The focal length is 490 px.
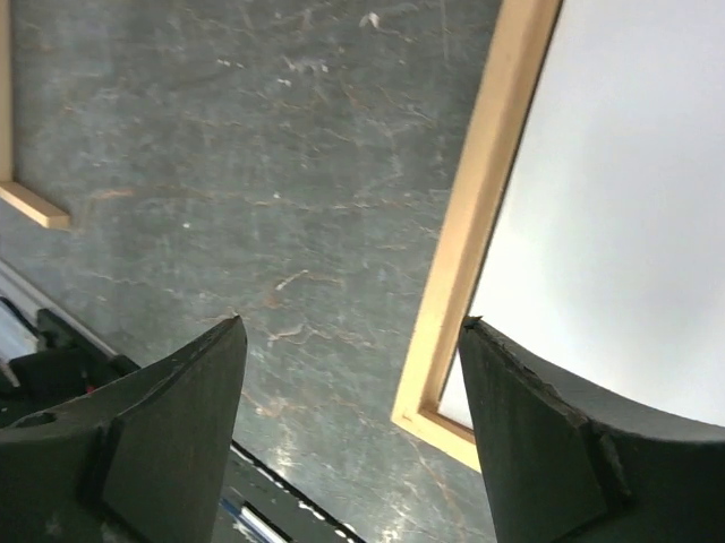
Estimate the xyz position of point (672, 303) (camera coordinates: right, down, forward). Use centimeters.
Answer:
(13.7, 1.4, 21.7)

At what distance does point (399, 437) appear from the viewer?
0.312 metres

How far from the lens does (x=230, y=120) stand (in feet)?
1.160

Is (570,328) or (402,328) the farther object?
(402,328)

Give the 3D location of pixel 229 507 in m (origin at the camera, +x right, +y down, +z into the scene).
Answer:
(-0.116, 0.207, 0.424)

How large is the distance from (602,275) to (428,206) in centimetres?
9.6

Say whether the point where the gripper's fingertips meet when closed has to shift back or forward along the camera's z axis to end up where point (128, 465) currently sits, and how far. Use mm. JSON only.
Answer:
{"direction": "back", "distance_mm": 78}

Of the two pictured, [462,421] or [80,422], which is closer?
[80,422]

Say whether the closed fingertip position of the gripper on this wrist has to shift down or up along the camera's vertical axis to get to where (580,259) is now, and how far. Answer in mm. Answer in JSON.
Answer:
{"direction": "up", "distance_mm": 23}

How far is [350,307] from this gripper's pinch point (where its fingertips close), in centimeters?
16.9

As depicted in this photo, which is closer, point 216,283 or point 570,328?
point 570,328

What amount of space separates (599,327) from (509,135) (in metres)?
0.102

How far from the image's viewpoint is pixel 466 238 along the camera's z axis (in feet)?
0.819

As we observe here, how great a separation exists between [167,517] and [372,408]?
243mm

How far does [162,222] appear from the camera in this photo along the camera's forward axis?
16.49 inches

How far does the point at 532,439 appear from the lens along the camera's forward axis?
0.087 meters

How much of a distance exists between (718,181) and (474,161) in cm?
10.1

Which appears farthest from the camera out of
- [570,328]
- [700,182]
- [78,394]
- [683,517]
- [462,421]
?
[78,394]

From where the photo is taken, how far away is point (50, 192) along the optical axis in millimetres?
524

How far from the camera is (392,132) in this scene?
0.926 ft

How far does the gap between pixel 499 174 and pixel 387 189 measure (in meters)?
0.069

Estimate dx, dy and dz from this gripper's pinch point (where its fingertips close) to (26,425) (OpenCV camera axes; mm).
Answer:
(-46, 5, -79)

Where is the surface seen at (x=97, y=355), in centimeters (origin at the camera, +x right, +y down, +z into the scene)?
(-27.7, 8.8, 50.7)

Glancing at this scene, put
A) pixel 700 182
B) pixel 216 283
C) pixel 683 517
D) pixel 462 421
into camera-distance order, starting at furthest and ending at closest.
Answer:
pixel 216 283
pixel 462 421
pixel 700 182
pixel 683 517

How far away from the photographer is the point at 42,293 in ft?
1.882

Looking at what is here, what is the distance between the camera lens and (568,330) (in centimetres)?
24.3
